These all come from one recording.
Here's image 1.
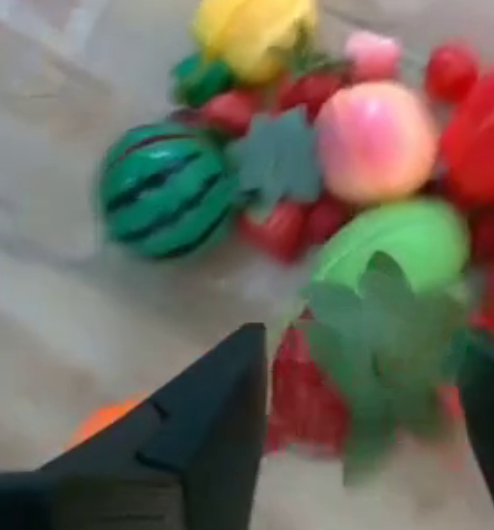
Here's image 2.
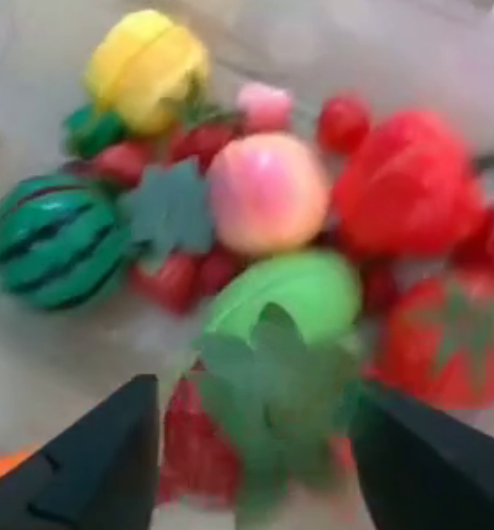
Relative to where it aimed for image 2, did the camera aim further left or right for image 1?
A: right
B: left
B: left
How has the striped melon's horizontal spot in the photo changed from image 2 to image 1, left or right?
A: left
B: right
B: right
